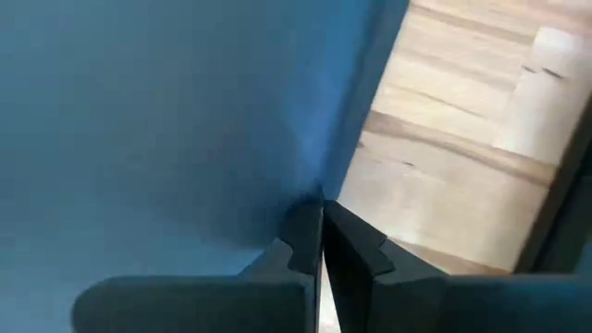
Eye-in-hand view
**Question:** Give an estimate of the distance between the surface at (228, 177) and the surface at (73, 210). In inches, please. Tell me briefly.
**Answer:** Measured in 3D, the distance from the surface at (228, 177) to the surface at (73, 210) is 2.4 in.

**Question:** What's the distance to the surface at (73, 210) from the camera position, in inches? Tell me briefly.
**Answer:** Relative to the camera, the surface at (73, 210) sits at a depth of 4.4 in.

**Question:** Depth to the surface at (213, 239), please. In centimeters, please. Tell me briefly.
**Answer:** Seen from the camera, the surface at (213, 239) lies at a depth of 11.2 cm.

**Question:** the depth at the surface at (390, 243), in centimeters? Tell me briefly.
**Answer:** In camera coordinates, the surface at (390, 243) has a depth of 7.2 cm.

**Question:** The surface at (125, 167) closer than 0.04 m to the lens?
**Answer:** No

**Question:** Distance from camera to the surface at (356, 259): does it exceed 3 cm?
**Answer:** Yes

